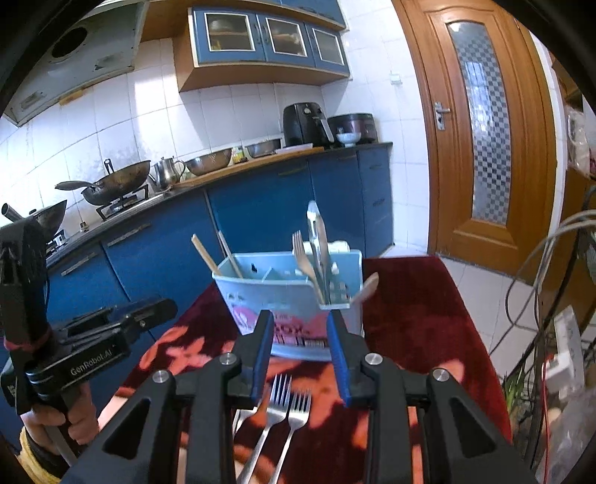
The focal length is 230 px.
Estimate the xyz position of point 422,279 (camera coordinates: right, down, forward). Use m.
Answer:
(0.252, 0.042, 0.417)

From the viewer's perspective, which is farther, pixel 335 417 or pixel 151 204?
pixel 151 204

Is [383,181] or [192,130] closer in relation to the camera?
[192,130]

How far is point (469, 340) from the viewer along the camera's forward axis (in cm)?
25.9

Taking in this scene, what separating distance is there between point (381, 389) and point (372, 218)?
1436 millimetres

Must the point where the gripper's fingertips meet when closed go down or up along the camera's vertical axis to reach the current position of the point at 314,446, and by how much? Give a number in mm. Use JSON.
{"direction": "down", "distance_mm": 166}

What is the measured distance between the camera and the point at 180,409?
0.202ft

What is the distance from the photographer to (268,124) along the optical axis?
4.200 ft

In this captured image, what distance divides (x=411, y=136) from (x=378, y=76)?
0.482 meters

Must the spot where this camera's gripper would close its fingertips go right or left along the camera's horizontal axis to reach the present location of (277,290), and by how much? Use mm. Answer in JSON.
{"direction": "left", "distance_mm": 26}

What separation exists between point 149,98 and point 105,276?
0.933 metres

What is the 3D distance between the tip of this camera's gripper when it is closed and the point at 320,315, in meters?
0.138

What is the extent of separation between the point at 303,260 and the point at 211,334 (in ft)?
0.781

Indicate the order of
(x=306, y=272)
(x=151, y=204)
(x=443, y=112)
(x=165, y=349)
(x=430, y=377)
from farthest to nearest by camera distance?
(x=443, y=112)
(x=151, y=204)
(x=165, y=349)
(x=306, y=272)
(x=430, y=377)

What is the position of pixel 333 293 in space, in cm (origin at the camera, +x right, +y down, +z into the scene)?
(4.8, 4.9, 31.2)

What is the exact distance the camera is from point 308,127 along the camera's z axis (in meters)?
1.097

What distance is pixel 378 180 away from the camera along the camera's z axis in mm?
1344

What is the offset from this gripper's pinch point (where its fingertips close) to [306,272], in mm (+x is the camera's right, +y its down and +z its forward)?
(9, -20, 157)

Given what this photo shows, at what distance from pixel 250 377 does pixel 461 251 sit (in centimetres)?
163.7

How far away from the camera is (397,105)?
1.140 m

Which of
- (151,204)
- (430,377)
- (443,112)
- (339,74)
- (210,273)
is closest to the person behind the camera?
(430,377)

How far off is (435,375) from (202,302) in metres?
0.506

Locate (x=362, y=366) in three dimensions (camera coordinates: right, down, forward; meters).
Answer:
(0.024, 0.041, 0.077)

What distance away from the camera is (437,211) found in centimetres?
129.7

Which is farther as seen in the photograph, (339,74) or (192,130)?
(339,74)

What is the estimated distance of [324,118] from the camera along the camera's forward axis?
1093mm

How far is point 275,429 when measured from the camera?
21.1 cm
